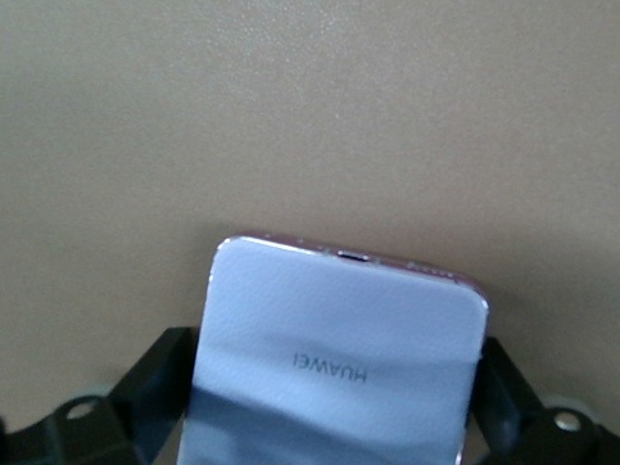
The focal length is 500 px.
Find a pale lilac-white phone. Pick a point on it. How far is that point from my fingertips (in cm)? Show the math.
Where the fingertips would meet: pixel (336, 344), depth ~ 16.4 cm
Pale lilac-white phone: pixel (338, 355), depth ~ 12.6 cm
Ahead = object depth - fingertip depth = 12.6 - 16.4 = -3.8 cm
Right of the fingertips ~ 0.3 cm
Down from the fingertips ~ -1.1 cm
Straight-line distance = sqrt(ahead**2 + right**2 + down**2) = sqrt((-3.8)**2 + 0.3**2 + (-1.1)**2) = 4.0 cm
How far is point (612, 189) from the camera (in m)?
0.141
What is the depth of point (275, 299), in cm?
12.7
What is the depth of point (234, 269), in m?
0.128
